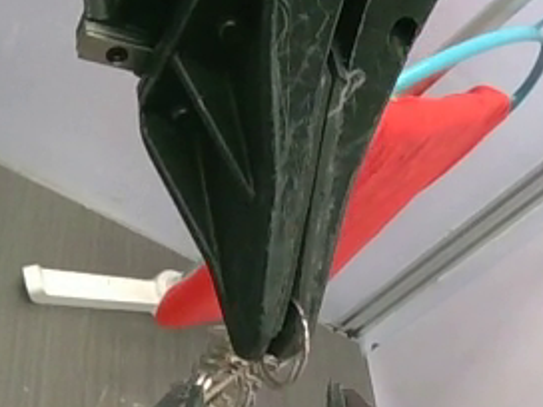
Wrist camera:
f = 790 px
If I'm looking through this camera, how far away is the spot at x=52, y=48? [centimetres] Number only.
83.1
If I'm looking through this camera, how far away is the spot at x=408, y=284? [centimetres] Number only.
109.8
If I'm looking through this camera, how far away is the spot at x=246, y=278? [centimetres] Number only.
18.7
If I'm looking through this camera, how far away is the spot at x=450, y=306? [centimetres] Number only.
103.9
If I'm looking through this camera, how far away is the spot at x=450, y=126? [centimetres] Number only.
64.8
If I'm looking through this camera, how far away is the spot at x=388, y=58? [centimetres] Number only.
18.9
